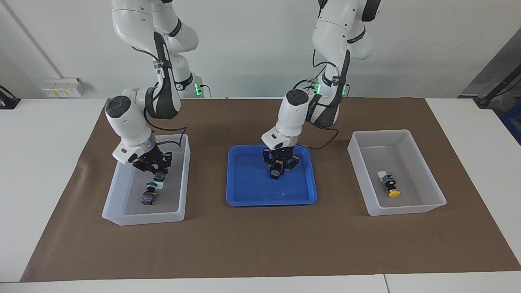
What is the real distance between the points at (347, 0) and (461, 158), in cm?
83.4
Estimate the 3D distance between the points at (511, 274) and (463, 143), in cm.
53.4
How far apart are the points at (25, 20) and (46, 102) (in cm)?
72.5
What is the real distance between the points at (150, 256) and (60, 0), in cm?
154.9
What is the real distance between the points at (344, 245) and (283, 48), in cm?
136.2
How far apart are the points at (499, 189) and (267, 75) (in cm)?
148.1
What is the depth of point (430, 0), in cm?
151.6
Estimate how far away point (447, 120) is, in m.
1.188
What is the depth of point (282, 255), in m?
0.818
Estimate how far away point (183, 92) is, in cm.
131.4
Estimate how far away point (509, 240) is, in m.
0.873
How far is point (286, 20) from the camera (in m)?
1.567
